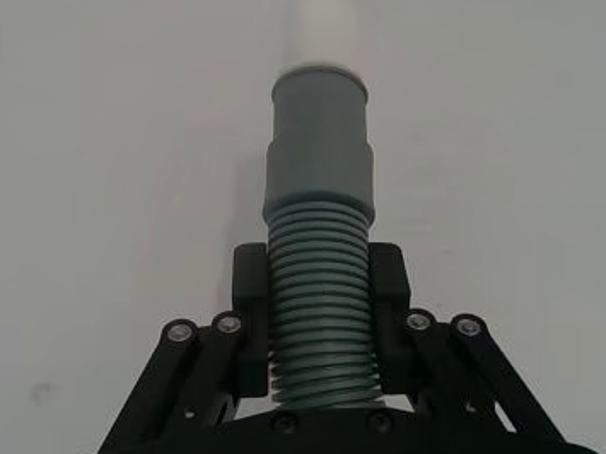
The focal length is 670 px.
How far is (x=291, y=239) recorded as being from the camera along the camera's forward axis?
14.7 cm

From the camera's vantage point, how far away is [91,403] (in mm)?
181

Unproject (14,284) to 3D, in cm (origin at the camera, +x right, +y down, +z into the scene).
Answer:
(-8.6, 1.7, 20.1)

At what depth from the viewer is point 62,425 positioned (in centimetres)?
18.0

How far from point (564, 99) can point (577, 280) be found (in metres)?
0.06

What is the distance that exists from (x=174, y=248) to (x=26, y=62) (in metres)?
0.09

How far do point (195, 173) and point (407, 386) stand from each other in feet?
0.33

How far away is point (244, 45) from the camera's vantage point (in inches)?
8.89

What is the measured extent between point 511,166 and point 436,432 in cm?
11.3

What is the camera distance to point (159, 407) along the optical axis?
11.8 centimetres

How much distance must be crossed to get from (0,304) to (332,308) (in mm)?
112

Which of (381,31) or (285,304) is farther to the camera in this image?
(381,31)

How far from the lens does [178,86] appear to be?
221 millimetres

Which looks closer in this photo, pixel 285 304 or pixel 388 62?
pixel 285 304

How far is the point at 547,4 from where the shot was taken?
0.723 feet

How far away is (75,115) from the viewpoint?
220 mm

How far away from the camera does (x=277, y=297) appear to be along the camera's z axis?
143mm

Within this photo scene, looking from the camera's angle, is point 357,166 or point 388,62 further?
point 388,62

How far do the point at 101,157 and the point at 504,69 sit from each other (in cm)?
13.1

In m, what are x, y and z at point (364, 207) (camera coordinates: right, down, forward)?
(0.014, -0.004, 0.150)

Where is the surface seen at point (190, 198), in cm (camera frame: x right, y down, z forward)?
(-3.4, -0.9, 20.4)
